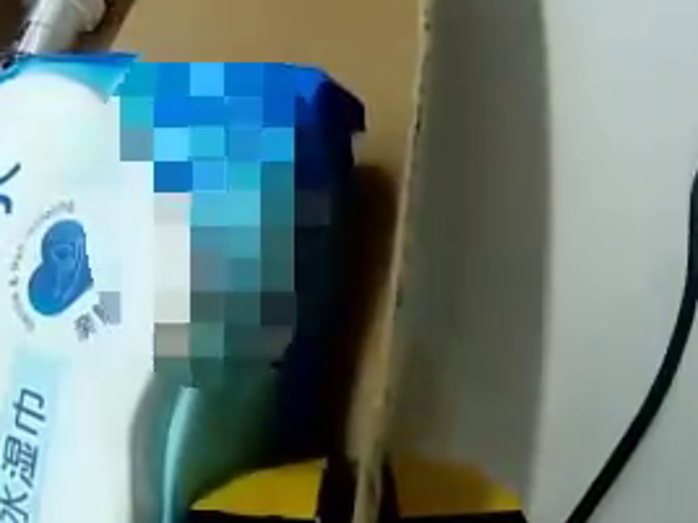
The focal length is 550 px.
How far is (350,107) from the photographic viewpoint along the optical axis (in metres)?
0.11

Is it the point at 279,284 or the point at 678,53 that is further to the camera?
the point at 678,53

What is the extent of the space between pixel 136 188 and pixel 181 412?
0.117 ft

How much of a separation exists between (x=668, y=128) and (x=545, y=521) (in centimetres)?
11.3

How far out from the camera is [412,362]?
129 mm

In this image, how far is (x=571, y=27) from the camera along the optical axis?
15.2 cm

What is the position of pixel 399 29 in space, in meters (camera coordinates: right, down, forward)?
(0.016, -0.070, 0.156)

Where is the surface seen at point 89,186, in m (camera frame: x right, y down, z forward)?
(-0.043, -0.012, 0.084)

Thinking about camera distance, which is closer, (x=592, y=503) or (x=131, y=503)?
(x=131, y=503)

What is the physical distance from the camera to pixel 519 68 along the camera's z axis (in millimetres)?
149

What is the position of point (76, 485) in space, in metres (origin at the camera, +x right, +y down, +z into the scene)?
(-0.040, 0.034, 0.070)

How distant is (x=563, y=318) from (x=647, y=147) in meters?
0.06

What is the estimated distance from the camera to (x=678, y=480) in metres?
0.11

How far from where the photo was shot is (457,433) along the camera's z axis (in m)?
0.12

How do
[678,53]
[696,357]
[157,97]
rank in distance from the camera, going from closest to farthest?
[157,97] → [696,357] → [678,53]

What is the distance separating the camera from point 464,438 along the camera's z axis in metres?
0.12

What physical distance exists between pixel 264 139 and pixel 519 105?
0.280 ft

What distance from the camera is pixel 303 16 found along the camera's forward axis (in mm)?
161

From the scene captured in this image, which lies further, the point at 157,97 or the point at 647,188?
the point at 647,188

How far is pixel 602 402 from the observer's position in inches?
4.73

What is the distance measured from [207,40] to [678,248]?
0.505 ft

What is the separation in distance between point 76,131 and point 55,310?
3.3cm

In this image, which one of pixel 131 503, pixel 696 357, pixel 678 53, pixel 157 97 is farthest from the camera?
pixel 678 53
